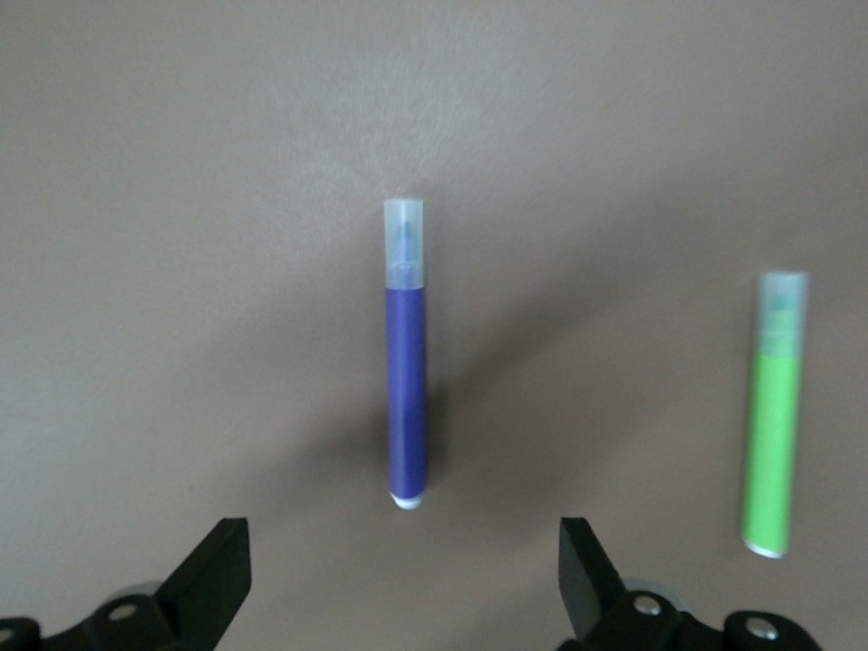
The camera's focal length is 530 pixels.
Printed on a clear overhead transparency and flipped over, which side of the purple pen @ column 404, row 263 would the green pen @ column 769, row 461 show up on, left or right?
Left
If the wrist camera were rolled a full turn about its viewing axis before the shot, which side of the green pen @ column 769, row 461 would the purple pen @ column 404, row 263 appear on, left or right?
Left
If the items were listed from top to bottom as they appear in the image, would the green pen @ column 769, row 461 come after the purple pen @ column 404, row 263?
Yes
